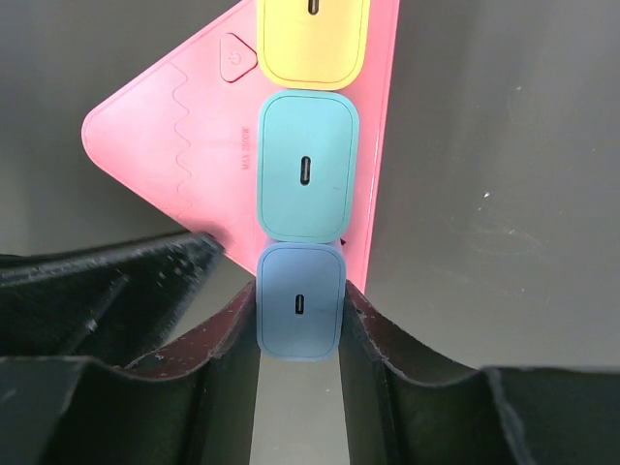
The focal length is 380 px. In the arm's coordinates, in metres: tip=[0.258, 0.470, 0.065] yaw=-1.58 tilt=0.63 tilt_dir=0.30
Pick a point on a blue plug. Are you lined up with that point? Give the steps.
Blue plug: pixel (298, 301)
Where the gripper would land, going straight down: (300, 287)
Error right in the picture ≈ 0.003 m
Error up in the picture ≈ 0.003 m
Picture right, in the arm's axes = (cos(yaw), sin(yaw)) = (cos(-1.58), sin(-1.58)) = (-0.009, -1.000)
Picture up, in the arm's axes = (-sin(yaw), cos(yaw)) = (1.000, -0.009)
Move = error right × picture right + error up × picture up = 0.003 × (-0.009, -1.000) + 0.003 × (1.000, -0.009) = (0.003, -0.003) m
Target = tip + move = (0.258, 0.470) + (0.003, -0.003) = (0.261, 0.467) m
Distance to move = √(0.003² + (-0.003)²) = 0.004 m
Lined up (within 0.02 m)? 0.004 < 0.02, so yes
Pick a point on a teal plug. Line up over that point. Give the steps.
Teal plug: pixel (306, 166)
Where the gripper would land, going straight down: (300, 287)
Error right in the picture ≈ 0.006 m
Error up in the picture ≈ 0.048 m
Picture right, in the arm's axes = (cos(yaw), sin(yaw)) = (cos(-1.58), sin(-1.58)) = (-0.009, -1.000)
Picture up, in the arm's axes = (-sin(yaw), cos(yaw)) = (1.000, -0.009)
Move = error right × picture right + error up × picture up = 0.006 × (-0.009, -1.000) + 0.048 × (1.000, -0.009) = (0.048, -0.006) m
Target = tip + move = (0.258, 0.470) + (0.048, -0.006) = (0.306, 0.464) m
Distance to move = √(0.048² + (-0.006)²) = 0.048 m
Lined up to begin with (within 0.02 m)? 0.048 ≥ 0.02, so no
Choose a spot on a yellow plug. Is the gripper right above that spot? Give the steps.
Yellow plug: pixel (310, 39)
Where the gripper would land, going straight down: (300, 287)
Error right in the picture ≈ 0.006 m
Error up in the picture ≈ 0.084 m
Picture right, in the arm's axes = (cos(yaw), sin(yaw)) = (cos(-1.58), sin(-1.58)) = (-0.009, -1.000)
Picture up, in the arm's axes = (-sin(yaw), cos(yaw)) = (1.000, -0.009)
Move = error right × picture right + error up × picture up = 0.006 × (-0.009, -1.000) + 0.084 × (1.000, -0.009) = (0.084, -0.007) m
Target = tip + move = (0.258, 0.470) + (0.084, -0.007) = (0.342, 0.463) m
Distance to move = √(0.084² + (-0.007)²) = 0.084 m
Lined up (within 0.02 m)? 0.084 ≥ 0.02, so no
